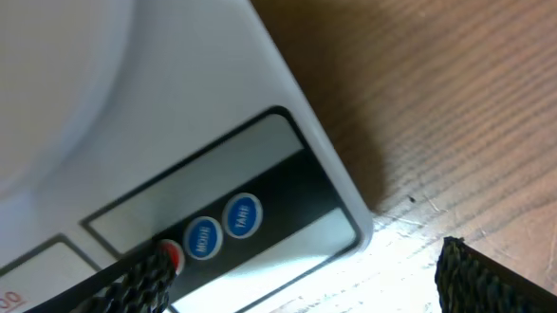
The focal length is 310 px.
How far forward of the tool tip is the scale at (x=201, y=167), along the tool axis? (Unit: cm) 0.6 cm
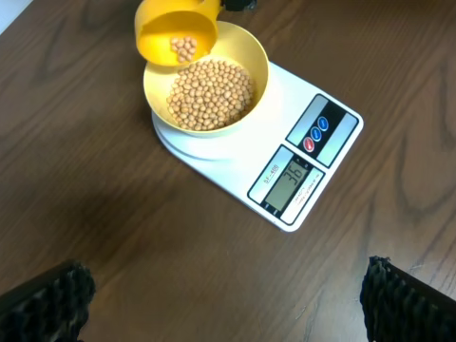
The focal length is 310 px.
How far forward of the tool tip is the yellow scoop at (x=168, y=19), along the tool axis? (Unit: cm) 19.5 cm
